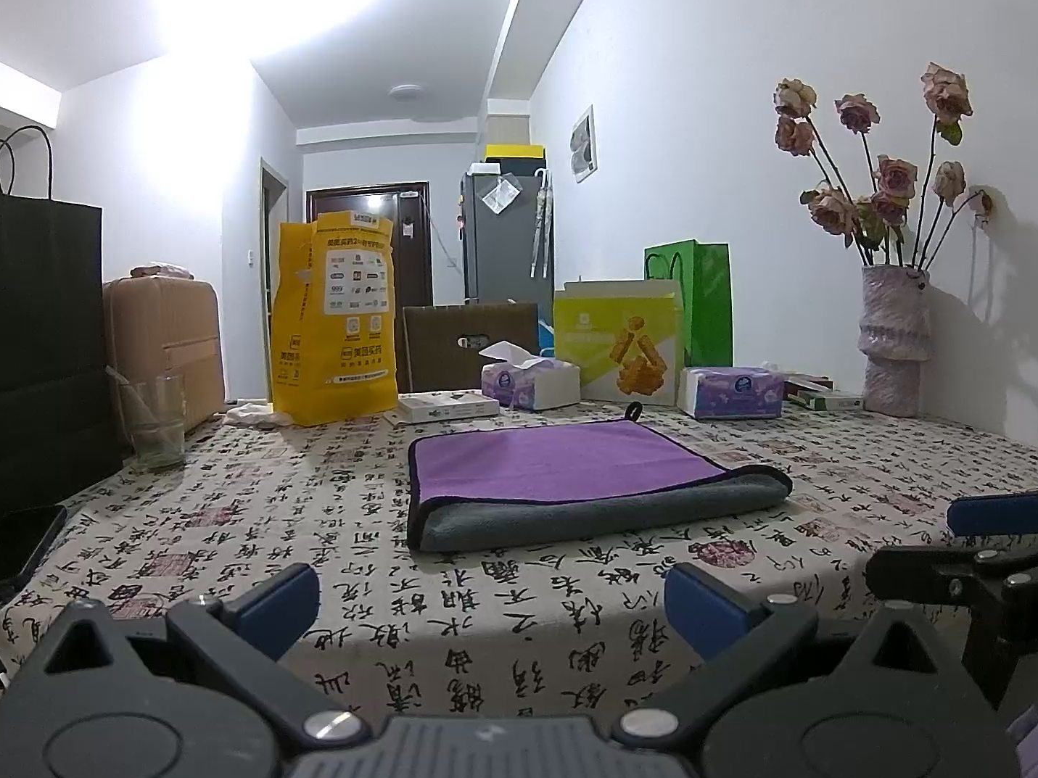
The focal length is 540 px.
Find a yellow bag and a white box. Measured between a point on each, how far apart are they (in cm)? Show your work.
Yellow bag: at (333, 316), depth ≈ 74.2 cm
White box: at (526, 381), depth ≈ 80.9 cm
Difference across the image ≈ 29.3 cm
Depth difference = 80.9 - 74.2 = 6.7 cm
Straight-line distance = √(difference across the image² + depth difference²) = √(29.3² + 6.7²) = 30.1 cm
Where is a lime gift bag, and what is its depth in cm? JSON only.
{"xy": [699, 267], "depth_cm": 83.8}
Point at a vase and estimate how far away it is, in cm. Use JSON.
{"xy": [896, 319], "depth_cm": 66.3}
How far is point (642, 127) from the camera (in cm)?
180.7
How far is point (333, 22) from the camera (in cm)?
252.2
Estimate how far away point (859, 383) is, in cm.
91.8
